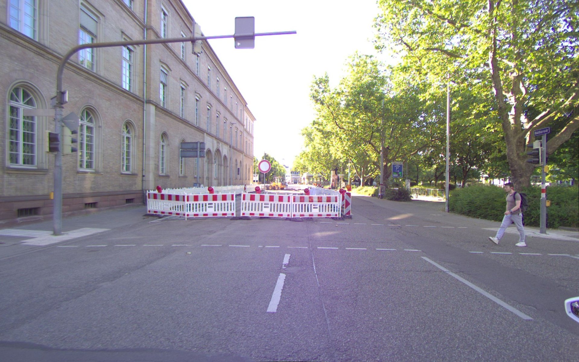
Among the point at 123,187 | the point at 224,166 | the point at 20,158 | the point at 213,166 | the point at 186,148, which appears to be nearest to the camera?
the point at 20,158

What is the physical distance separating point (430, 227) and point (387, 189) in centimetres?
1828

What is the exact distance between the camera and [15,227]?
29.1ft

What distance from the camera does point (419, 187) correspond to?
39.2 m

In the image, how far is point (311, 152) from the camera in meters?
63.3

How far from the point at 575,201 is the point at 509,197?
5.67 m

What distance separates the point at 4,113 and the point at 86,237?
16.6 feet

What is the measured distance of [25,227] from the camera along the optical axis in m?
8.99

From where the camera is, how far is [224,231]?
28.3 feet

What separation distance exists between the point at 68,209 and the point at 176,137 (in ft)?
35.5

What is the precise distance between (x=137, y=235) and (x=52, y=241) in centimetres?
194

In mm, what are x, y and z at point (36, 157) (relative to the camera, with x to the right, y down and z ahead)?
(-9121, -884, 10624)

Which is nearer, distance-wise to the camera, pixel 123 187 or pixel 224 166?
pixel 123 187

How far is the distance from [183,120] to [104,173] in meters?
9.72

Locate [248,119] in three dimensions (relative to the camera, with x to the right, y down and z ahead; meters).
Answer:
(-8.05, -11.37, 54.71)

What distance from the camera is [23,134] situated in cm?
1052

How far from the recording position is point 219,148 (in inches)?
1323

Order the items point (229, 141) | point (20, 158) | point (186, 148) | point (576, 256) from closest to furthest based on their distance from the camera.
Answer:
point (576, 256)
point (20, 158)
point (186, 148)
point (229, 141)

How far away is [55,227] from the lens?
8.65 metres

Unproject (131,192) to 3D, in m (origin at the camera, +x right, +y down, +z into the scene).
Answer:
(-8.83, 0.51, 16.31)

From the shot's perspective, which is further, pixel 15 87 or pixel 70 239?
pixel 15 87

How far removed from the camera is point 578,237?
9193 mm

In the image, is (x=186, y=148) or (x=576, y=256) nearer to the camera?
(x=576, y=256)
